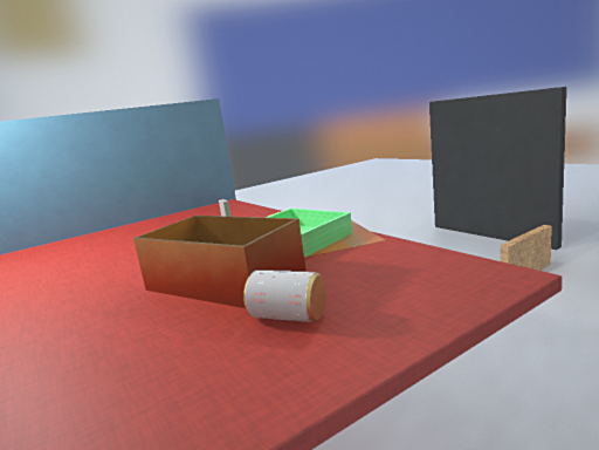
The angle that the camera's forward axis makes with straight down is 75 degrees.
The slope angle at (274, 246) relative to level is 90 degrees.
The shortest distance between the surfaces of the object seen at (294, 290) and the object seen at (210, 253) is 10 millimeters.
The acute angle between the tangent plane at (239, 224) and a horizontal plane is 90 degrees.
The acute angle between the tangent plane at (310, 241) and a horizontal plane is 90 degrees.
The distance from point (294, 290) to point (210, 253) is 188 millimeters.
